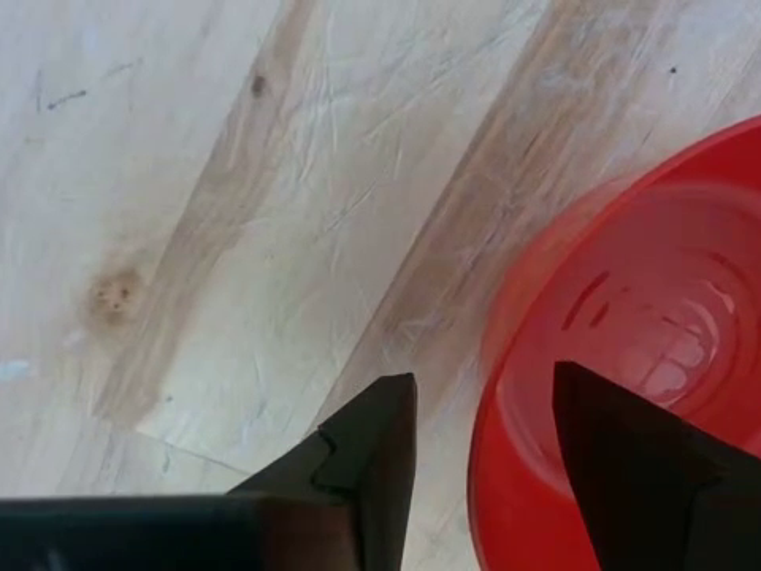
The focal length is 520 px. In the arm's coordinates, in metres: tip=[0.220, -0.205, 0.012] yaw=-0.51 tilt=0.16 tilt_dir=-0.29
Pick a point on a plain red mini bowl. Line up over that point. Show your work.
Plain red mini bowl: pixel (736, 292)
Where the gripper would land: (459, 340)
Gap right in the picture ≈ 0.070 m
Gap up in the picture ≈ 0.012 m
Picture right, in the arm's axes = (cos(yaw), sin(yaw)) = (cos(-0.51), sin(-0.51)) = (0.873, -0.488)
Picture up, in the arm's axes = (-sin(yaw), cos(yaw)) = (0.488, 0.873)
Move = gap right × picture right + gap up × picture up = 0.070 × (0.873, -0.488) + 0.012 × (0.488, 0.873) = (0.067, -0.024) m
Goal = tip + move = (0.220, -0.205) + (0.067, -0.024) = (0.287, -0.229) m
Distance to move = √(0.067² + (-0.024)²) = 0.071 m
Lined up to begin with (within 0.02 m)? 0.071 ≥ 0.02, so no
